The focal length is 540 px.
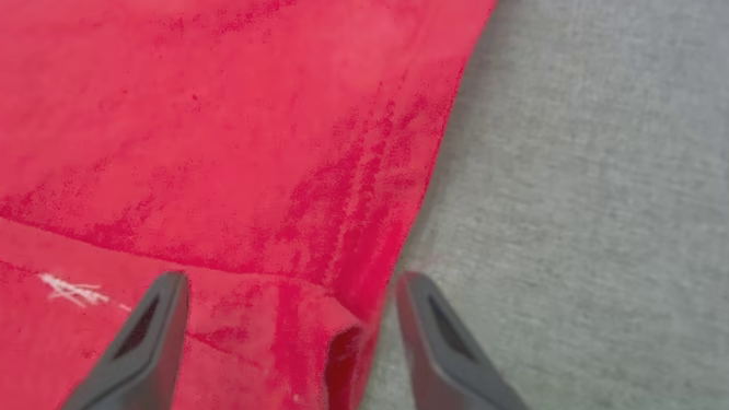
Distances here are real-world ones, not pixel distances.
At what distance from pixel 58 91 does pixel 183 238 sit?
0.237 feet

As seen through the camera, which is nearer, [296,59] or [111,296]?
[111,296]

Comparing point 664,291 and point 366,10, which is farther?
point 366,10

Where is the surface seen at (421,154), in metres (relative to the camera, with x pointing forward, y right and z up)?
(0.145, 0.014, 0.013)

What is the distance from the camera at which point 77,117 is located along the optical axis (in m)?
0.159

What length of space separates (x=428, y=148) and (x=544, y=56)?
0.050m

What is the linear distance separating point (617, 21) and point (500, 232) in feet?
0.266

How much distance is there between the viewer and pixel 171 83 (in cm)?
16.4

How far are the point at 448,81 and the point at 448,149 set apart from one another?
0.018 meters

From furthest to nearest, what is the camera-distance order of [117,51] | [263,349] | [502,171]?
[117,51] > [502,171] > [263,349]

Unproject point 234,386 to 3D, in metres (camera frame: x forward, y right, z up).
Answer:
(0.121, -0.031, -0.043)

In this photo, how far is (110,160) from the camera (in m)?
0.152

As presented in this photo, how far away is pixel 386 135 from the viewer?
148 millimetres

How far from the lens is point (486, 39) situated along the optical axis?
0.171m

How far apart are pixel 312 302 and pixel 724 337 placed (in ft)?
0.308

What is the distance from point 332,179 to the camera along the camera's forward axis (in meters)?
0.144

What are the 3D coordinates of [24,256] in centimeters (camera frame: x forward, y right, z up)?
(13.6, -9.5, -1.4)

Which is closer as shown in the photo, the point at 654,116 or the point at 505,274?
the point at 505,274

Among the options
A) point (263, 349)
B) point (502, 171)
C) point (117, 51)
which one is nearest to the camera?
point (263, 349)

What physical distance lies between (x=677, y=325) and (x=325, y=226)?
85mm

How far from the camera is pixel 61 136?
0.513 ft

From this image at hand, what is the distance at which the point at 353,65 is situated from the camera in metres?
0.160

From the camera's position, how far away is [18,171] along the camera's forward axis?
0.151 metres
